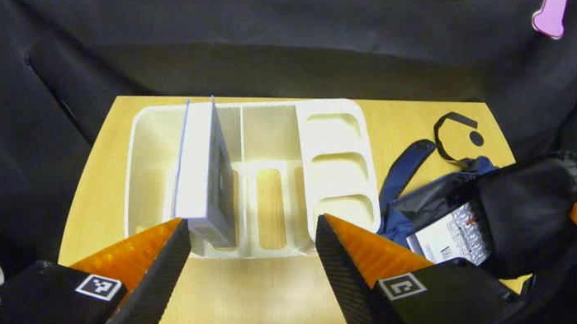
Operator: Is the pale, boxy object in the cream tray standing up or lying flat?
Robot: It is standing upright.
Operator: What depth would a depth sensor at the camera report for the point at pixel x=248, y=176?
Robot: 51.6 centimetres
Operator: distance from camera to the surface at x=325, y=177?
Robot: 36.1 centimetres
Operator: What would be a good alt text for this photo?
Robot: A gripper with orange and black fingers reaches toward a divided cream tray on a wooden table, with dark blue fabric and a strap to the right.
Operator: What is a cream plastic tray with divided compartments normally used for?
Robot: Sorting and storing small items
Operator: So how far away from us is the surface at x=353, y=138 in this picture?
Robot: 38.1 centimetres
